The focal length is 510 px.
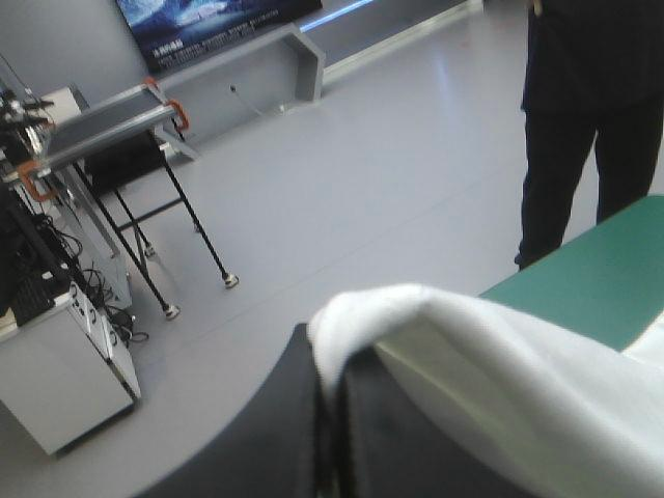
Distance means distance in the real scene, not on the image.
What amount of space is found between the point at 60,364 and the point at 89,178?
3.724 feet

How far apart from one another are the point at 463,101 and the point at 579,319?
3.34 m

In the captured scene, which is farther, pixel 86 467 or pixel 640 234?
pixel 86 467

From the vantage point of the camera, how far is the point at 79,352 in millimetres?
2091

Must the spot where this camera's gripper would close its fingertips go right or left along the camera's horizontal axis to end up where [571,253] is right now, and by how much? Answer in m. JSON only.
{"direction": "right", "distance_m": 0.448}

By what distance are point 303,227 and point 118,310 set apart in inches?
45.02

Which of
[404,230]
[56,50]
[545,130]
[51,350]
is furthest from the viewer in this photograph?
[56,50]

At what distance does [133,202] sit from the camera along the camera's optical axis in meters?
4.29

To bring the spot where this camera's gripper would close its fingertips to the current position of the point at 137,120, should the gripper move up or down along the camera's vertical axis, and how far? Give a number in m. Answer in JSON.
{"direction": "up", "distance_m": 0.512}

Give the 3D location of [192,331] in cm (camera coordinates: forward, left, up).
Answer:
(265.3, 69.7, -55.7)

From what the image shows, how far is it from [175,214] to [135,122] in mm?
1718

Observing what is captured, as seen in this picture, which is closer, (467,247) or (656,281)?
(656,281)

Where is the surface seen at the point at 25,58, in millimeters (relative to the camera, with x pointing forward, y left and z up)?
(3917, 2283, 1248)

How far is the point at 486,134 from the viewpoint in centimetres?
333.3

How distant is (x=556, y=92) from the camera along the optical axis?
1411 mm

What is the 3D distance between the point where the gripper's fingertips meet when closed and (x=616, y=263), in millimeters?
925

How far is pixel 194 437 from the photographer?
6.574ft

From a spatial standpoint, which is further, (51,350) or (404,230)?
(404,230)

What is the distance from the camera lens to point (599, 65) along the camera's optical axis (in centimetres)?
132.4

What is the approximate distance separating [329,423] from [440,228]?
255.5 centimetres

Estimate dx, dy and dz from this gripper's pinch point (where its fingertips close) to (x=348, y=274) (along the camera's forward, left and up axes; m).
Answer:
(2.402, -0.098, -0.219)

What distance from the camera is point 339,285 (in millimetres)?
2471

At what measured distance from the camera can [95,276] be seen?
3030 millimetres

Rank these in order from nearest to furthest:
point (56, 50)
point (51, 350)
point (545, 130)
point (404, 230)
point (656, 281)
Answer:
point (656, 281) < point (545, 130) < point (51, 350) < point (404, 230) < point (56, 50)

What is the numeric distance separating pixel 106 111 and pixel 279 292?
1.35 metres

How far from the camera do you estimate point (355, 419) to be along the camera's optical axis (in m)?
0.08

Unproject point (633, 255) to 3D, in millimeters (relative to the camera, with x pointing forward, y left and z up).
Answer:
(900, -530, -56)
